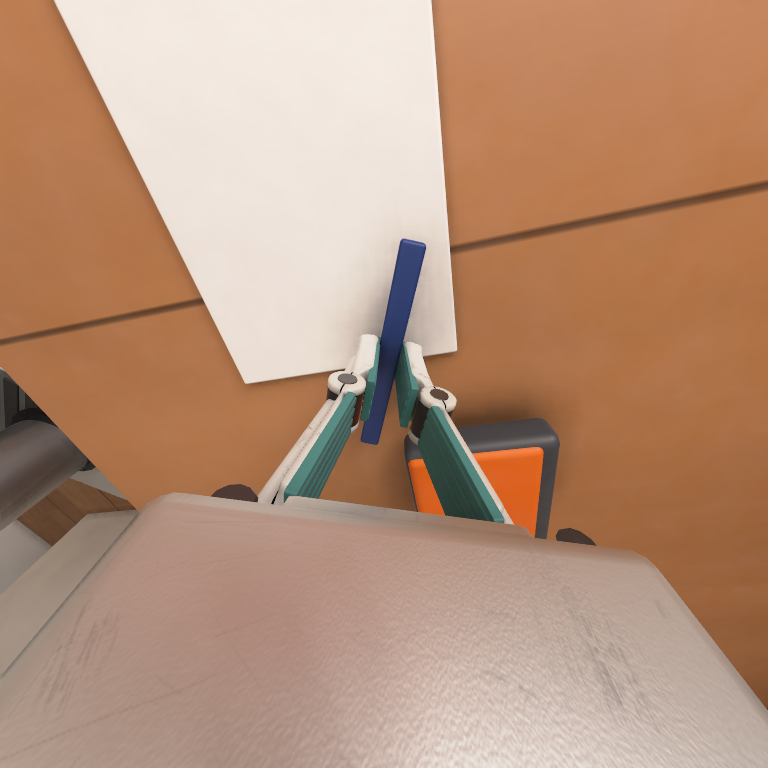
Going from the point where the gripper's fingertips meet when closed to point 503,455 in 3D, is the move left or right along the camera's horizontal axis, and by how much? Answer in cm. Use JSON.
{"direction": "right", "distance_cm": 8.0}

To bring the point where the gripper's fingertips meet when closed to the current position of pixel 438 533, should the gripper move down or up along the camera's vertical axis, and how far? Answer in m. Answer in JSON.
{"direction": "down", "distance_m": 0.037}

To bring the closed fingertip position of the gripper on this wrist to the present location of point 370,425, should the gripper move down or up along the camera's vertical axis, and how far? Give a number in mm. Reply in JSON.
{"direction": "down", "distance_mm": 40}

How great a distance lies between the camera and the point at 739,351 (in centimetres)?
19.9

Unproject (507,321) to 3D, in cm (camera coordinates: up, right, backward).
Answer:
(4.3, 8.6, -19.7)

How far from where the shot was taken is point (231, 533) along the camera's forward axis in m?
0.04

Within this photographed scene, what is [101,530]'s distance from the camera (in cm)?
165.5

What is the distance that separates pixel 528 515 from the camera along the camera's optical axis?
0.22 m

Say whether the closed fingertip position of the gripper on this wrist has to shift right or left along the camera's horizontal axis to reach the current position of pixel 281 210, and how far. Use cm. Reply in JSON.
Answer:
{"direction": "left", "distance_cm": 6.3}

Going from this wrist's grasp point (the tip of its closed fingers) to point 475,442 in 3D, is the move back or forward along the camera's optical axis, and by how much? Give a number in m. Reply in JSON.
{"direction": "forward", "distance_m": 0.030}

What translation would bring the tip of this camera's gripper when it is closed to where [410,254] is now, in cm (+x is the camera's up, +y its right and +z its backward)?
(5.7, 1.1, 2.5)

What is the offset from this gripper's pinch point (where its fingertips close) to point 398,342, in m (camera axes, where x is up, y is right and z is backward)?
(0.015, 0.006, 0.000)

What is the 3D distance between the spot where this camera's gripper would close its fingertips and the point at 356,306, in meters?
0.05

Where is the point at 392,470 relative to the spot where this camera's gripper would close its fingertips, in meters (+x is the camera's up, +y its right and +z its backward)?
(-0.094, 0.006, -0.102)

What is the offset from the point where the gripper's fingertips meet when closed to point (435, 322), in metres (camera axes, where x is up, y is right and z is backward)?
(0.032, 0.033, -0.024)

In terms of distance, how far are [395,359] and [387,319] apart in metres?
0.03

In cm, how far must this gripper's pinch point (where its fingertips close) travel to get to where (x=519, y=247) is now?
10.9

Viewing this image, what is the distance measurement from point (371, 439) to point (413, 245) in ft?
0.43

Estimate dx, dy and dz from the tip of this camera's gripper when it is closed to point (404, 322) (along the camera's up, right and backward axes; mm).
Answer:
(26, 10, 6)
